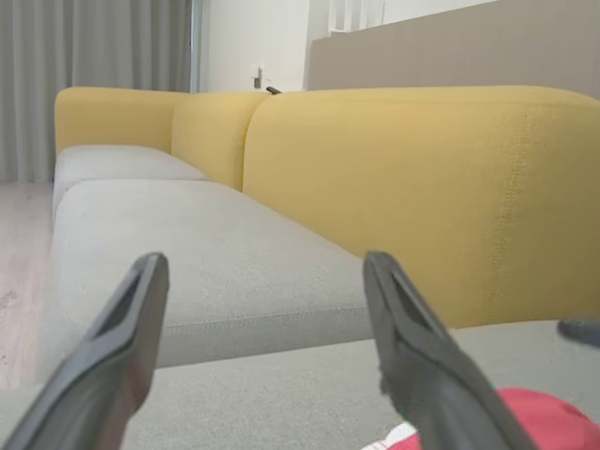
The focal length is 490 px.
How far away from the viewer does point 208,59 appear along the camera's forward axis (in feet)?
10.538

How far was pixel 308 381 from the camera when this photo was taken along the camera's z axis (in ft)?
1.431

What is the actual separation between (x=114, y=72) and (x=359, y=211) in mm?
2981

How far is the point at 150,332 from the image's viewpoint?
86 millimetres

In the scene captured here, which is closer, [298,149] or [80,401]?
[80,401]

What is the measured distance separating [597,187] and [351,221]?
18.49 inches

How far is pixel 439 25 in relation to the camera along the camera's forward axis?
1.316 metres

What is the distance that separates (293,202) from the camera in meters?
1.366

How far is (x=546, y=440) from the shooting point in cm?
29.8

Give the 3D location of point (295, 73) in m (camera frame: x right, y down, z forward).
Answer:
(-0.019, -0.631, 2.054)

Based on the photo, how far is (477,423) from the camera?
68 millimetres

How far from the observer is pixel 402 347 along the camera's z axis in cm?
8.3

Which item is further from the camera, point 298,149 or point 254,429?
point 298,149

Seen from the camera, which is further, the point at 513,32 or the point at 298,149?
the point at 298,149

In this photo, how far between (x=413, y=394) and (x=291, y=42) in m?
2.152

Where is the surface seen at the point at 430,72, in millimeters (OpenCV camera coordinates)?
(351, -412, 1356)

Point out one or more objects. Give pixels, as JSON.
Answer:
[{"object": "garment", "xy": [554, 447]}]

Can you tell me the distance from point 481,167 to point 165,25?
333.9 cm
